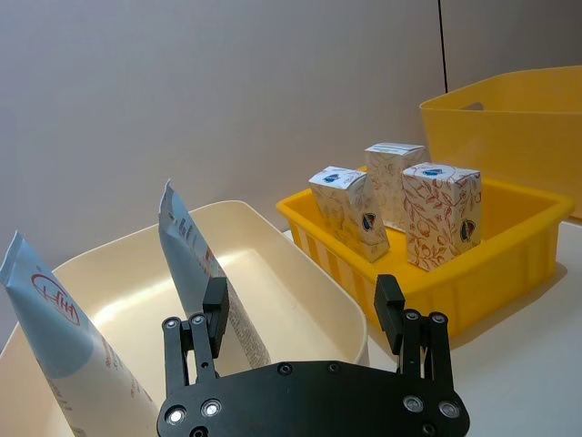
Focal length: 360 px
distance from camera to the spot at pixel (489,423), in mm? 219 mm
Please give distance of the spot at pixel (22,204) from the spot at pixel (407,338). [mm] 432 mm
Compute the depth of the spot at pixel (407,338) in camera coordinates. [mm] 149 mm
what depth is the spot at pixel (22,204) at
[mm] 395 mm
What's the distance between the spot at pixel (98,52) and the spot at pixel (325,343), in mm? 377 mm
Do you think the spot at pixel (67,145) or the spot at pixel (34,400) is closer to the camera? the spot at pixel (34,400)
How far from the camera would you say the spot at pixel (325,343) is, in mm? 306 mm
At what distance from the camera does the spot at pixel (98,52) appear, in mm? 380 mm
